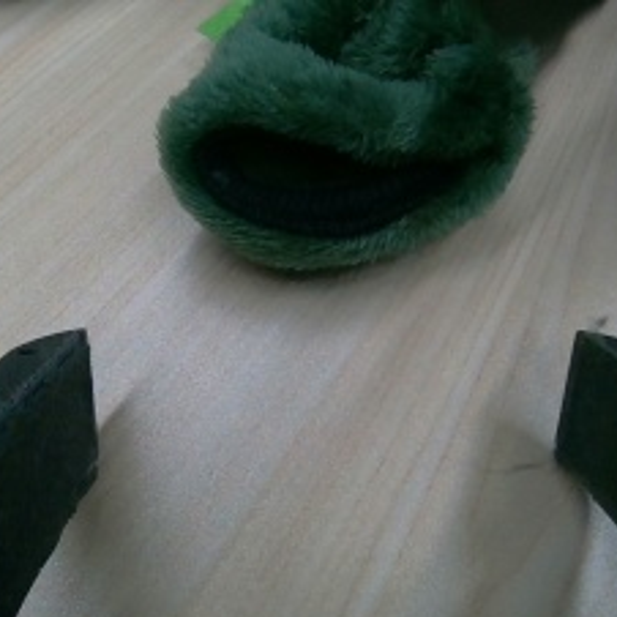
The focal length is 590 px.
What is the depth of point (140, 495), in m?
0.100
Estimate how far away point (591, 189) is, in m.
0.131
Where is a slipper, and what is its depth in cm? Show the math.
Location: (345, 140)
Edges: (159, 135), (525, 135)
Span in the image = 525 - 159 = 366 px
Physical span: about 6.6 cm
Distance = focal length * physical span / span in the image = 590 * 6.6 / 366 = 10.6 cm
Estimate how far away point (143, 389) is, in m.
0.109
